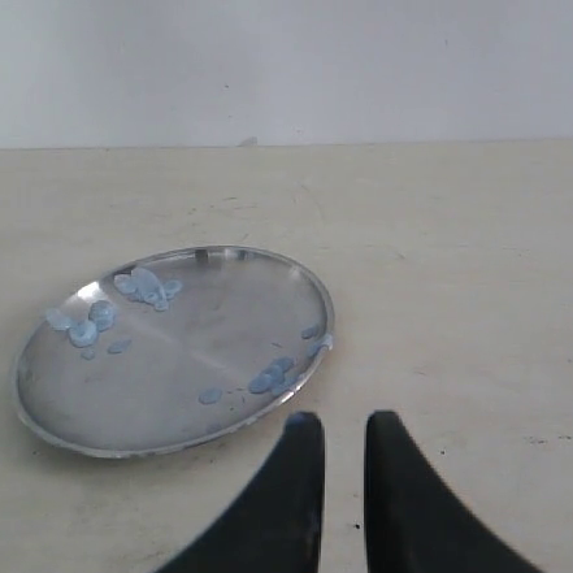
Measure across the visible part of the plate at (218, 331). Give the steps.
True size ~ 19.0 cm
Opposite edges: (16, 402), (329, 298)
Apparent size = sqrt((329 - 16)**2 + (402 - 298)**2) = 330 px
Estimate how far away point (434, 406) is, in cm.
34.9
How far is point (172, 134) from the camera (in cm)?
70.1
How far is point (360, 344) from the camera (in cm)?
39.9
